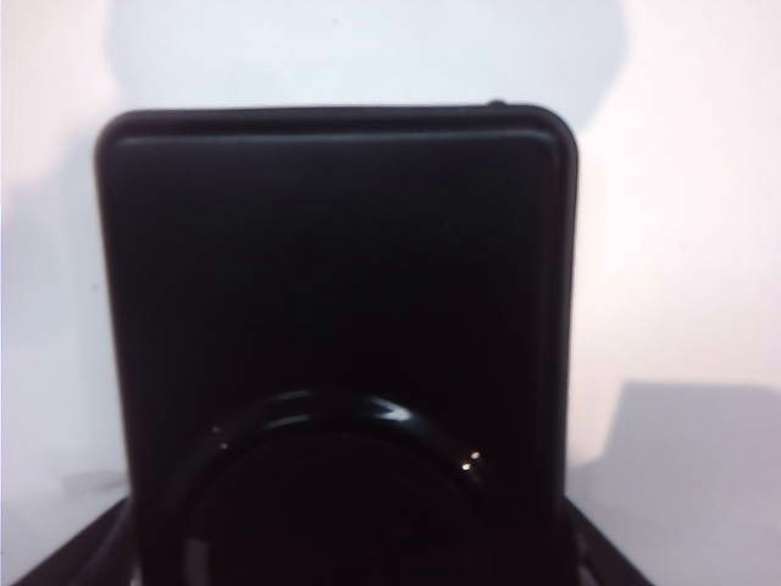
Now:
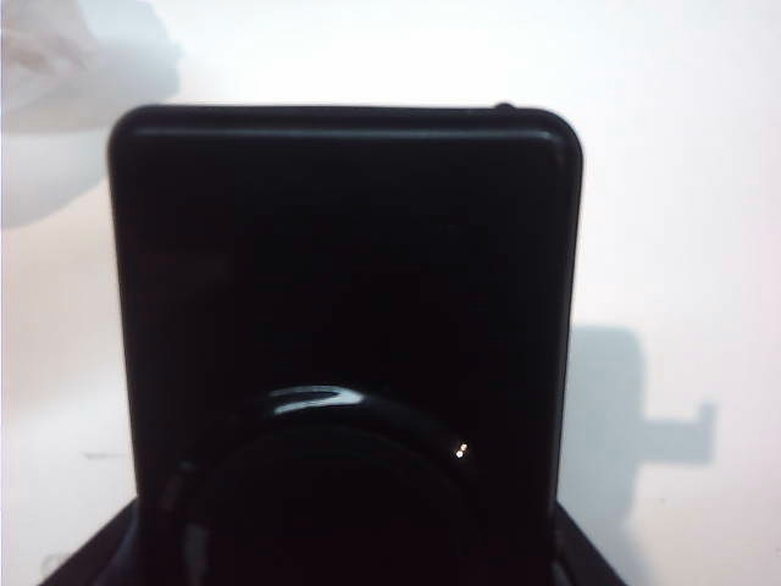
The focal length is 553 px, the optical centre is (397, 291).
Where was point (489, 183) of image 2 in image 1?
on the gripper
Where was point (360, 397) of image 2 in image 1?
moved
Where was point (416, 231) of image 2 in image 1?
moved
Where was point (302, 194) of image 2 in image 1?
moved
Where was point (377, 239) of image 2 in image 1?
moved
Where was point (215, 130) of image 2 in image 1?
on the gripper
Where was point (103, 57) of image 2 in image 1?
out of view
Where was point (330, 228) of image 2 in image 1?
moved
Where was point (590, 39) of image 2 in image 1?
out of view
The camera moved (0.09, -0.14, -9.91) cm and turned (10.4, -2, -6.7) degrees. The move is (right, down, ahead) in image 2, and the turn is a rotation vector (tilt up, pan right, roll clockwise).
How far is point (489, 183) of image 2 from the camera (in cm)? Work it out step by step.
Same point in image 1: it moves with the camera, so can't triangulate
Depth by eye ≈ 8.2 cm
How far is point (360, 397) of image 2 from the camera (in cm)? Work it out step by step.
Same point in image 1: it moved, so can't triangulate
Depth by eye ≈ 8.7 cm
